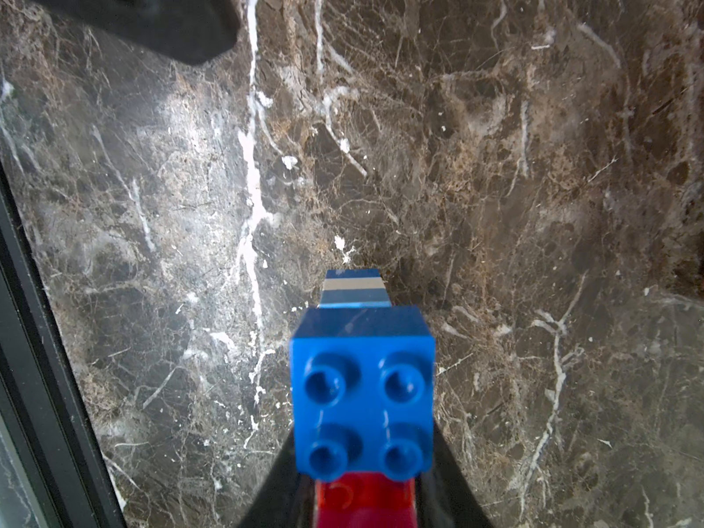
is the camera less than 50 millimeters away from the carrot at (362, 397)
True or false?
False.

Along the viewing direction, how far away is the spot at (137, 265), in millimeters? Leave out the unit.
223

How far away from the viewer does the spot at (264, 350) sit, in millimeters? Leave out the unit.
238

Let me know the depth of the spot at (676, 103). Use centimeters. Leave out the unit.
20.2

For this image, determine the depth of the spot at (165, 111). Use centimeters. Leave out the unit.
20.1

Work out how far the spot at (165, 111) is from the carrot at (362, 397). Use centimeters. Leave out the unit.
22.1

